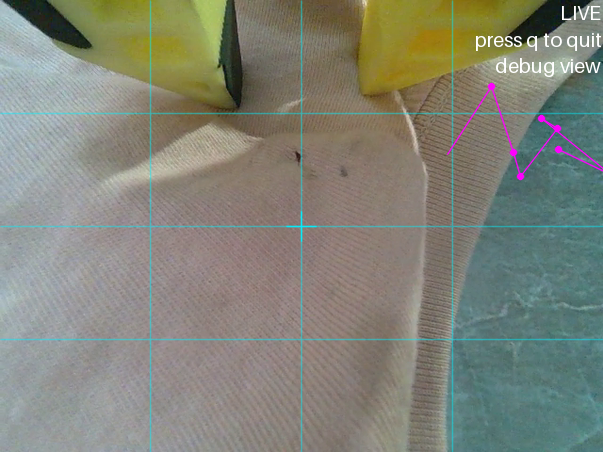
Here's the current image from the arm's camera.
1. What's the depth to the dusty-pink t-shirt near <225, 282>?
around 7.5 cm
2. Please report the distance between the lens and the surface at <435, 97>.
around 8.7 cm
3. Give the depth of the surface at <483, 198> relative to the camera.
around 8.0 cm
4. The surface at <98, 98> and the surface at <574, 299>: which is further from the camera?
the surface at <98, 98>
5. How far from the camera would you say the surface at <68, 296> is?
around 7.9 cm
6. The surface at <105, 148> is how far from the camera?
around 8.7 cm
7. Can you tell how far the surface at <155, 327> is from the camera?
around 7.5 cm
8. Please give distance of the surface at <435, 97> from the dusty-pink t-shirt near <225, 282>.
around 6.4 cm
